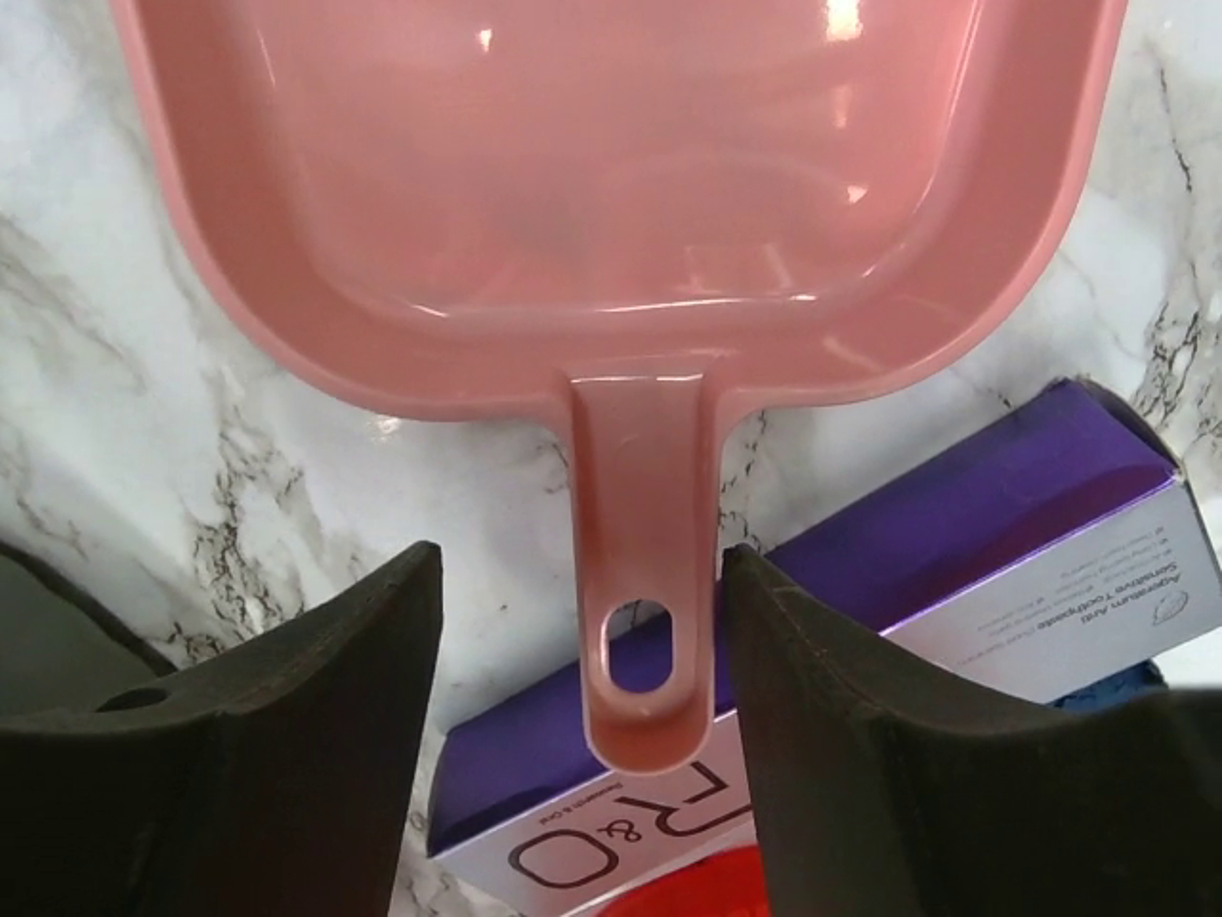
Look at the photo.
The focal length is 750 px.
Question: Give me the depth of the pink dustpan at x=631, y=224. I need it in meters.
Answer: Roughly 0.141 m.

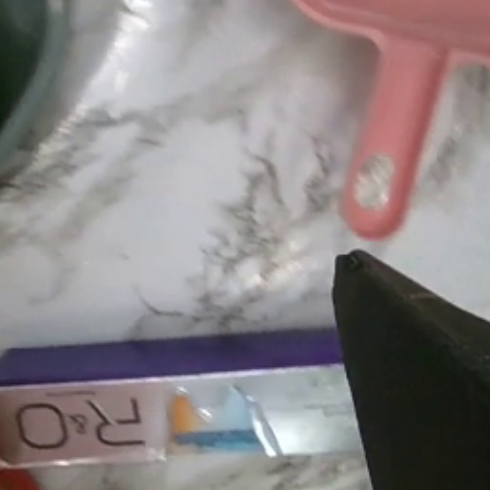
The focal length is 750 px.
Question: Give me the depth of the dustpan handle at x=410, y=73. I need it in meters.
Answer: Roughly 0.302 m.

